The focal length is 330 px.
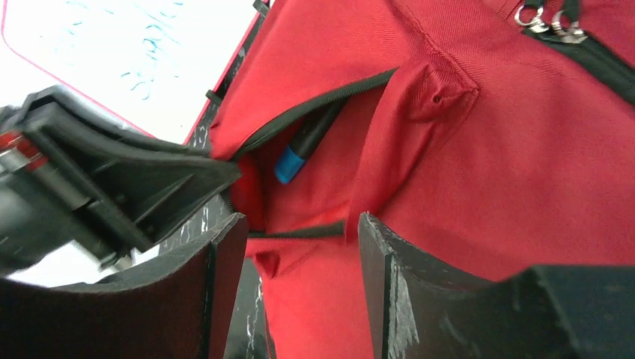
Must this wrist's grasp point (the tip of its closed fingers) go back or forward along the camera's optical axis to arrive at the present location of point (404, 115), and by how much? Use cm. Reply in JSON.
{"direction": "forward", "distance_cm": 3.8}

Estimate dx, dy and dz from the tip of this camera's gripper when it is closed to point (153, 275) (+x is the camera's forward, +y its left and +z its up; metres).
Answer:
(-0.073, 0.031, -0.004)

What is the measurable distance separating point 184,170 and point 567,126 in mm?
213

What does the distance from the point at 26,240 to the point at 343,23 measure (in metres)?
0.231

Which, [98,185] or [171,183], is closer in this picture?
[98,185]

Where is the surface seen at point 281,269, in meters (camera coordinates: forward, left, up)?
(0.303, 0.035, -0.081)

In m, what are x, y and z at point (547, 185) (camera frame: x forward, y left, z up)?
(0.155, -0.111, -0.001)

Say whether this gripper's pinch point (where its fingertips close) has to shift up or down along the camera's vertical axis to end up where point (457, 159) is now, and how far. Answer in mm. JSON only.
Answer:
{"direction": "up", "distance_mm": 31}

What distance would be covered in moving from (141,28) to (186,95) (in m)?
0.105

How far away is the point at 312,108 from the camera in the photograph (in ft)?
0.710

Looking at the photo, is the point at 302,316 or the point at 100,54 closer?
the point at 302,316

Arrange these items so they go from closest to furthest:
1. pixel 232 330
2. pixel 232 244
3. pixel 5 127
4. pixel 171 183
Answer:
pixel 232 244, pixel 5 127, pixel 171 183, pixel 232 330

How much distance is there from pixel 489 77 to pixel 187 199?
203 mm

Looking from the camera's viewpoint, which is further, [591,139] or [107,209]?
[107,209]

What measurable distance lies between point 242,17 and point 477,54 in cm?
35.3

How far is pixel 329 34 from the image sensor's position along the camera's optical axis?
0.763ft

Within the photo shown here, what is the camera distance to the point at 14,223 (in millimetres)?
166

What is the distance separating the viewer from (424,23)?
0.197m

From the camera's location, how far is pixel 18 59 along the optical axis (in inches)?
19.34

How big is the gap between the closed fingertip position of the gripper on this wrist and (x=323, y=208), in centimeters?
11.6

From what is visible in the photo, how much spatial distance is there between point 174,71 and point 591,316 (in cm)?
54.5

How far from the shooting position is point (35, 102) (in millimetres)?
175

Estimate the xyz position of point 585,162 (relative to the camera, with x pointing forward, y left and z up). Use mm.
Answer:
(139, -116, 9)

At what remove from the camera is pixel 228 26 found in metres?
0.444

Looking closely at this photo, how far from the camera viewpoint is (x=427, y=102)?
0.607 feet

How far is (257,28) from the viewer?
0.451m

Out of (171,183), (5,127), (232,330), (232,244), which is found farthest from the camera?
(232,330)
